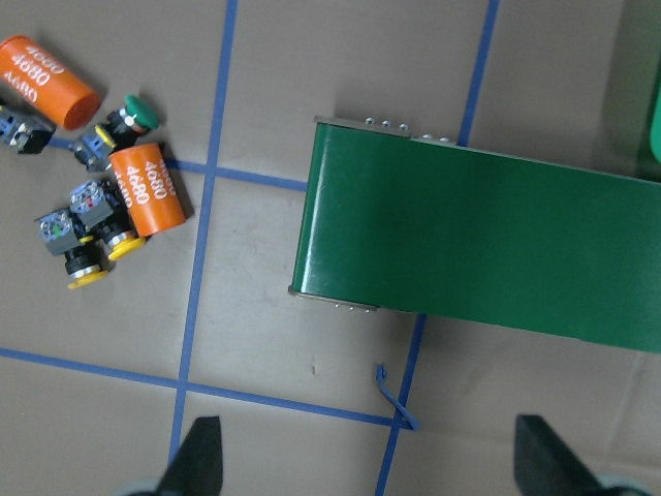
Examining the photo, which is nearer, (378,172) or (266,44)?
(378,172)

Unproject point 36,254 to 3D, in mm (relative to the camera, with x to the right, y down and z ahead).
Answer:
(-313, 7, 499)

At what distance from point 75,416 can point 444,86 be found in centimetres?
53.0

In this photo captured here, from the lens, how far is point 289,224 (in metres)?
0.487

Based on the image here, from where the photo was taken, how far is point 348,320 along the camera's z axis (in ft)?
1.663

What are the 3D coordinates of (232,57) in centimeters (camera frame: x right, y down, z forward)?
(-9.8, -18.2, 45.8)

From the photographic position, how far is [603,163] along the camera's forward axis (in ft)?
1.542

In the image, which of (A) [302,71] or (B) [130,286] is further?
(B) [130,286]

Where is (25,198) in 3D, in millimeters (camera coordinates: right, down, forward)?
(-317, -50, 488)

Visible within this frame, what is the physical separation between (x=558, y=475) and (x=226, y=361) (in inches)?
17.38

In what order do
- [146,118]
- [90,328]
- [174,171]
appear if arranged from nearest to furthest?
[146,118]
[174,171]
[90,328]

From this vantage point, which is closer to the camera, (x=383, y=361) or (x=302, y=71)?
(x=302, y=71)

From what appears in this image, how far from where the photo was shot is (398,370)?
1.695 feet

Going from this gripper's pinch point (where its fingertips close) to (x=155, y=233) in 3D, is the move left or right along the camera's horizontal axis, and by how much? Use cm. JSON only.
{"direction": "left", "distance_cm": 18.0}

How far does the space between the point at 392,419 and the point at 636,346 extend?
9.87 inches

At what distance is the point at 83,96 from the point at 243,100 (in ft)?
0.469

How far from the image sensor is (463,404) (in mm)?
523

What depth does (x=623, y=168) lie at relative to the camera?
0.471m

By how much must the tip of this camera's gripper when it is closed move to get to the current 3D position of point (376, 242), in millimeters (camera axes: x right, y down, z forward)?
(24, -63, 256)

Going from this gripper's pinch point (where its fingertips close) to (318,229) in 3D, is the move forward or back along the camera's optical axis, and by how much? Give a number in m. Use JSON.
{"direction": "forward", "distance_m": 0.255}

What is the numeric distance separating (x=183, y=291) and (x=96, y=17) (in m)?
0.279

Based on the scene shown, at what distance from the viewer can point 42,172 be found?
1.583 feet

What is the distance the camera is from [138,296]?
506 millimetres

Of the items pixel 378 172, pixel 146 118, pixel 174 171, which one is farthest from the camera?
pixel 174 171

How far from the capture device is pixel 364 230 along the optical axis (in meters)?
0.415

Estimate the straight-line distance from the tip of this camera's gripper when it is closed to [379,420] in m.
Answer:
0.392

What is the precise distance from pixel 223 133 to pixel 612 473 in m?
0.565
